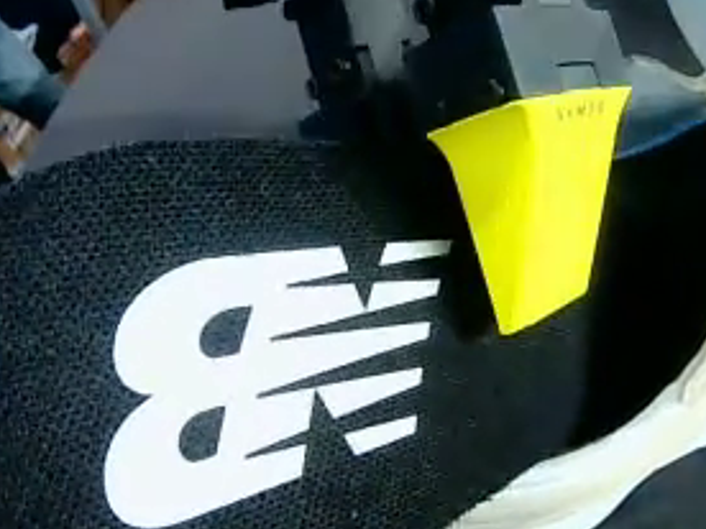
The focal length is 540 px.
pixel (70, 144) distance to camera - 0.381 m
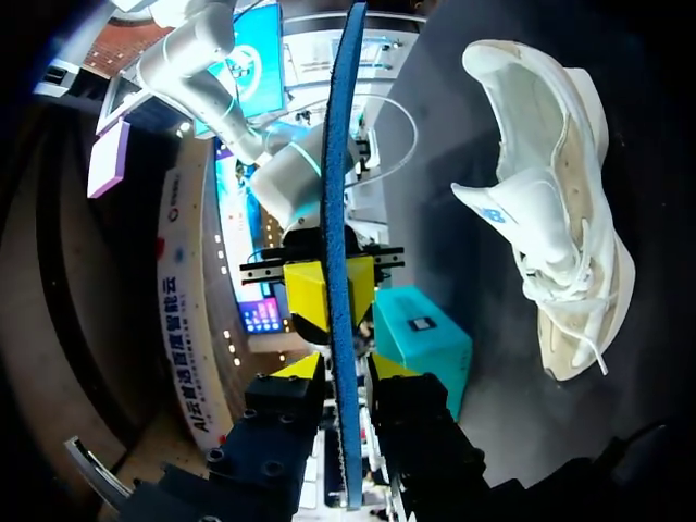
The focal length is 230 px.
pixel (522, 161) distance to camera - 0.132 m
